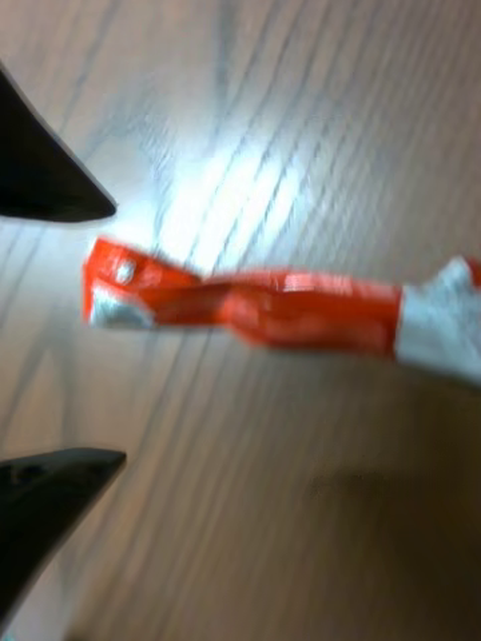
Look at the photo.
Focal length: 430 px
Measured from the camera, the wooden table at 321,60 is 0.14 m away.
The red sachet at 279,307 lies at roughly 0.13 m from the camera.
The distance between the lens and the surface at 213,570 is 0.15 m.
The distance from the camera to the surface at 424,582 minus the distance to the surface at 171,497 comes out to -0.03 m.
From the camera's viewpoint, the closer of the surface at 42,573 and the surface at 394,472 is the surface at 394,472.
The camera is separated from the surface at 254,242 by 0.15 m.
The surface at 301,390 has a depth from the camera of 0.14 m.
